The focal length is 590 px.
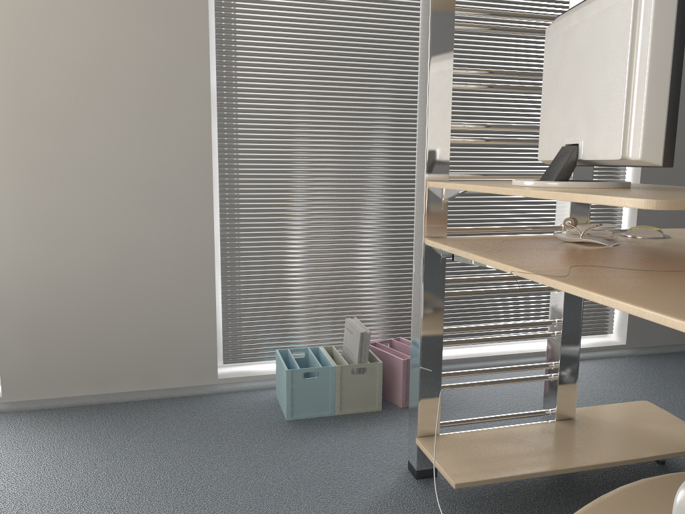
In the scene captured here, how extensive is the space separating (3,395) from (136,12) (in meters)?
1.51

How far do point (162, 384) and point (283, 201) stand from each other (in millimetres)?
889

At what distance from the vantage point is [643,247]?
4.88 ft

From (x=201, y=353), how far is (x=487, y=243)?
4.46ft

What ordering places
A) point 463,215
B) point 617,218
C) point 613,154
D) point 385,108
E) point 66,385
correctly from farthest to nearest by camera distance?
point 617,218 → point 463,215 → point 385,108 → point 66,385 → point 613,154

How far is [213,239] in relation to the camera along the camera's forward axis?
7.73 ft

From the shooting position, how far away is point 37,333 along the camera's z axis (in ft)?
7.34

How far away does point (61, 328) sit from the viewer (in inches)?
88.9

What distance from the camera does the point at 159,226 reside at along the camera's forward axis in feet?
7.52

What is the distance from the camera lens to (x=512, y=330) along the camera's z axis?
2.86 metres

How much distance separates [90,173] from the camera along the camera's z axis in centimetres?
220

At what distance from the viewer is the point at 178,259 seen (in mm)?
2333

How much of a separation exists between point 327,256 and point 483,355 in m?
0.89

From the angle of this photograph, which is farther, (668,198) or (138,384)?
(138,384)

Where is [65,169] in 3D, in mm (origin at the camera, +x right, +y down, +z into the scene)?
(-1017, -320, 2177)

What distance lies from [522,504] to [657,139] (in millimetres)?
1082

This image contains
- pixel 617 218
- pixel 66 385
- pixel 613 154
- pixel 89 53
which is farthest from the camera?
pixel 617 218

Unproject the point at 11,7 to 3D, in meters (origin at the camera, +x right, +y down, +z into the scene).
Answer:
(-1.14, -0.86, 2.05)

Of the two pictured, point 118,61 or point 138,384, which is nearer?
point 118,61

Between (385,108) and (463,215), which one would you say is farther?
(463,215)

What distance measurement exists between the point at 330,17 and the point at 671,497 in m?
2.02

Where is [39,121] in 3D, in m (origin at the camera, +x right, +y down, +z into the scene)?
(-1.09, -0.49, 2.13)

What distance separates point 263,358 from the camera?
256 cm
